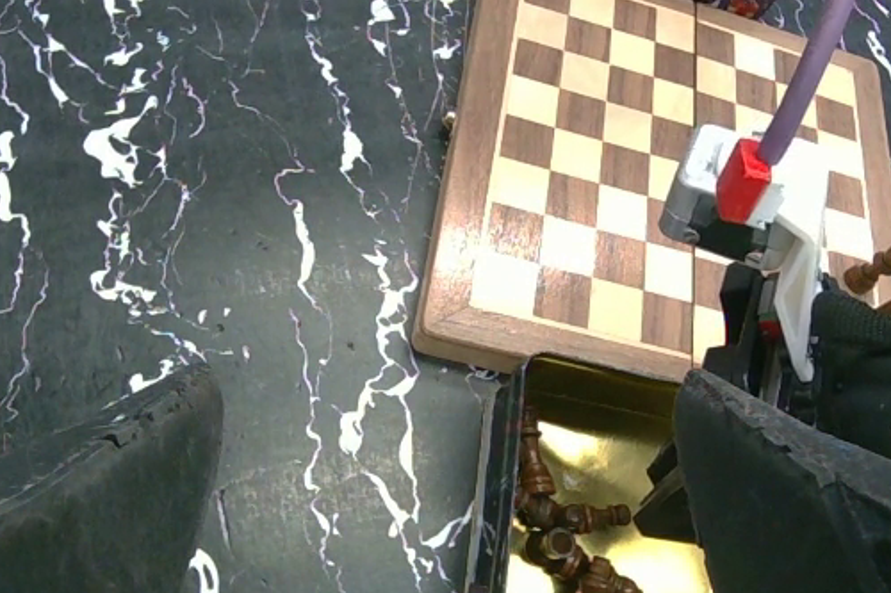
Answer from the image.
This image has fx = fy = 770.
Input: Need the left-right offset of the board near column 606, row 63 wrt the fingertips. Use mm.
Output: 94 millimeters to the right.
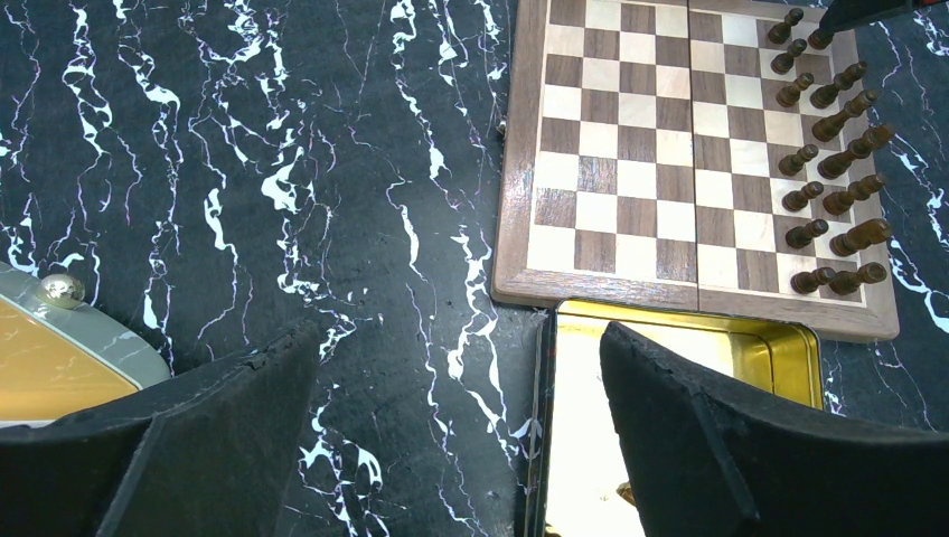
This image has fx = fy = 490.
Input: Need the left-right offset of the dark pawn near column 805, row 280 wrt the fingertips. Use mm.
Output: 239 millimeters to the right.
